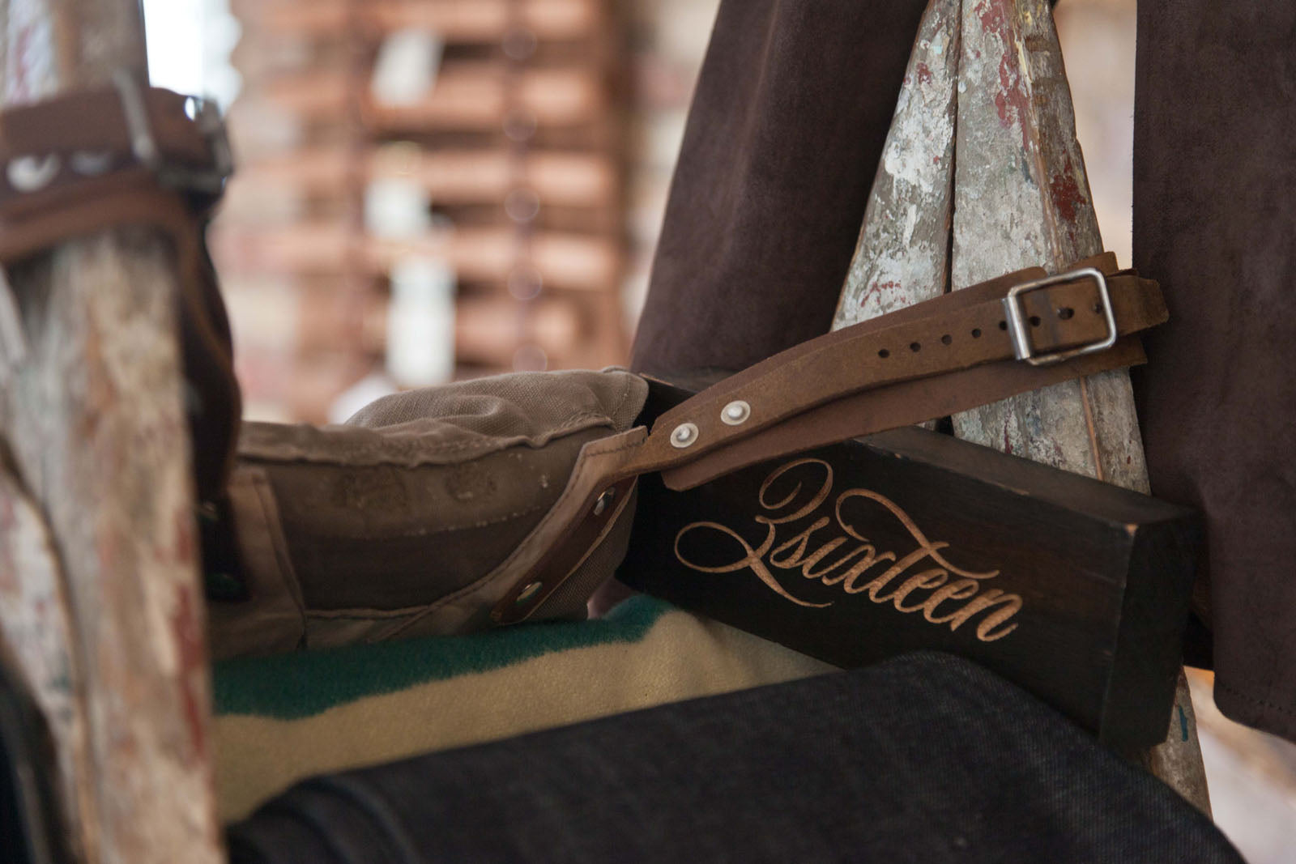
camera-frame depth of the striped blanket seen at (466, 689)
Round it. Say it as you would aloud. Forty-five centimetres
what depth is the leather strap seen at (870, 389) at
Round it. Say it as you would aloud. Forty-eight centimetres
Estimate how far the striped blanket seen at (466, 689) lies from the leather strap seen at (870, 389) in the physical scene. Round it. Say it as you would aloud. Nineteen centimetres
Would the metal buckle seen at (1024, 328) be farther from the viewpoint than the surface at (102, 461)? Yes
